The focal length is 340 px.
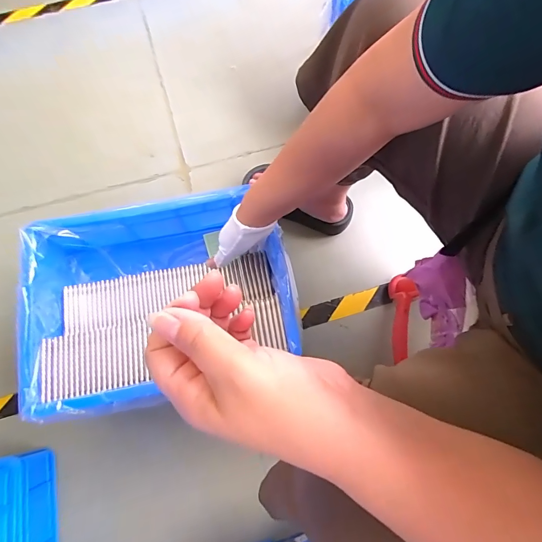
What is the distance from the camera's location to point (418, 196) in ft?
1.47

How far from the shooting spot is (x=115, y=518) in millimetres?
614

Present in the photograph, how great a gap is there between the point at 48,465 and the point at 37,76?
1.01 metres

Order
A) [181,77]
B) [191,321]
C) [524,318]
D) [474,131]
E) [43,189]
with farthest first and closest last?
[181,77], [43,189], [474,131], [524,318], [191,321]

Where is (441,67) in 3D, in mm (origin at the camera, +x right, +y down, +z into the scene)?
(126, -150, 254)

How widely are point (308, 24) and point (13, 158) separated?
2.666 ft

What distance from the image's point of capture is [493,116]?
354 millimetres

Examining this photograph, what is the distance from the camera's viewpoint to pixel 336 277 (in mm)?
750

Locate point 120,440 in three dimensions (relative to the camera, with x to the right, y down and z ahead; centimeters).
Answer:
(-32.2, 36.4, 73.8)

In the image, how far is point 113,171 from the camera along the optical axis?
2.647 feet

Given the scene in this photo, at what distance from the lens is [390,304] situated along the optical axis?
73.4 cm

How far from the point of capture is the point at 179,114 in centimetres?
87.4

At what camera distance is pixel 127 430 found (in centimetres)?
75.7

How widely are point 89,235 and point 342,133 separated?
1.469 ft

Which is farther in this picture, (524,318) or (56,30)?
(56,30)

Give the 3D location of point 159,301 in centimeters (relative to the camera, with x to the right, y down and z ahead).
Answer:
(-19.0, 5.1, 58.8)

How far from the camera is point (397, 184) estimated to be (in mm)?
478

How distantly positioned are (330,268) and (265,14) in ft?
2.45

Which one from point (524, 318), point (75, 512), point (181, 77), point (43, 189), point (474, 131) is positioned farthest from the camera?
point (181, 77)

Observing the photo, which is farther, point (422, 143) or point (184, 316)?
point (422, 143)

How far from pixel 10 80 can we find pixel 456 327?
4.173ft

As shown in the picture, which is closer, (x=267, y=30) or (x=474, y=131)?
(x=474, y=131)

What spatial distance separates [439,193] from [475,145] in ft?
0.19
